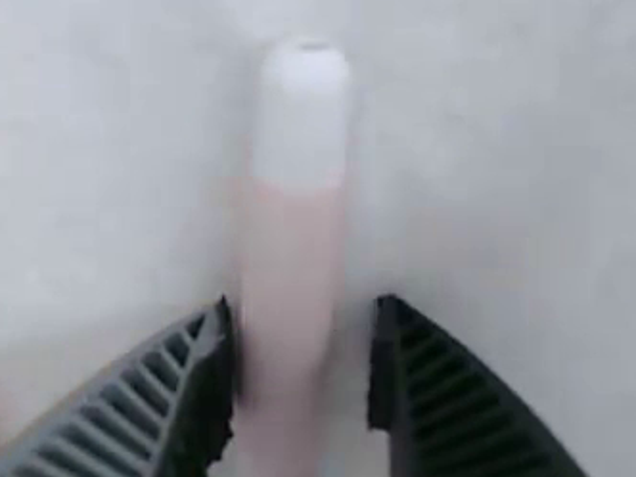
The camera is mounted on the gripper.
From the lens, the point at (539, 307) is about 13 cm away.
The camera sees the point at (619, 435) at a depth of 14 cm.
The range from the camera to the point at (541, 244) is 12 cm.
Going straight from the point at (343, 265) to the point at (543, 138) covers 3 cm.
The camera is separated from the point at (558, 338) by 13 cm.
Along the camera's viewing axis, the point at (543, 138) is 12 cm out.
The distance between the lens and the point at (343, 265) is 12 cm.
